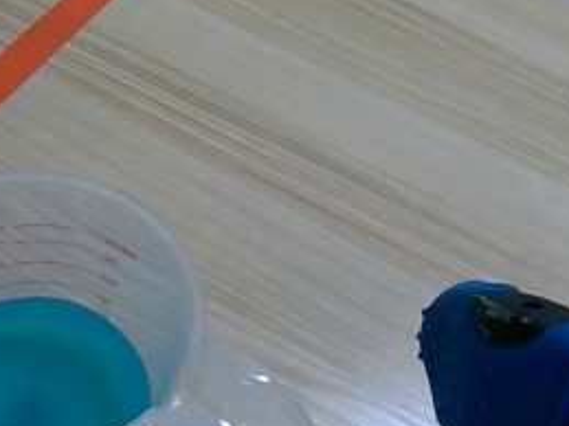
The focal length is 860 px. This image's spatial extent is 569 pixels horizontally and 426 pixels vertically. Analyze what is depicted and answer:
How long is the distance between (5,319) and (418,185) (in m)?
0.212

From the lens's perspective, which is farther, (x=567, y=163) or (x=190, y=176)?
(x=567, y=163)

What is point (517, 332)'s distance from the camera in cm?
9.8

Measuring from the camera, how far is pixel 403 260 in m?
0.388

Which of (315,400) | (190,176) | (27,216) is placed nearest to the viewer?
(27,216)

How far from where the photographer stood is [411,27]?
490 millimetres

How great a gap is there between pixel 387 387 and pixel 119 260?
130 millimetres

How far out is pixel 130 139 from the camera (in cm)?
39.3

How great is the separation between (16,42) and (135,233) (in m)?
0.193

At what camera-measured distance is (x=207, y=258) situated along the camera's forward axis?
363mm

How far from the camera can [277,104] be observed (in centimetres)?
42.9

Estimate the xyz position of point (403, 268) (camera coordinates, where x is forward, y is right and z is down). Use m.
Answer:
(0.385, 0.050, 0.025)

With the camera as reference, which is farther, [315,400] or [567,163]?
[567,163]

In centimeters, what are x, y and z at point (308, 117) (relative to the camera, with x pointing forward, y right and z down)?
(42.9, 1.0, -4.6)

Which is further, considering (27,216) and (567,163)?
(567,163)

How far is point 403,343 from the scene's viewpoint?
361 mm

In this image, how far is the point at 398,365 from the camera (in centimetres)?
35.4

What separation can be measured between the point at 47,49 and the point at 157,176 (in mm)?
92

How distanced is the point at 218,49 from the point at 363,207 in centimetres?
11.4

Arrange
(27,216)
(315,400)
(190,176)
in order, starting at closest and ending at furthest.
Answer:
(27,216)
(315,400)
(190,176)

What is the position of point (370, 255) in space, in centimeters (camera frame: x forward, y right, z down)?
(38.5, 3.6, 1.9)

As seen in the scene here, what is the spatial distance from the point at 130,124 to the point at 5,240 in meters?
0.143

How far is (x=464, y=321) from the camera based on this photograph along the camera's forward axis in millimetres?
108
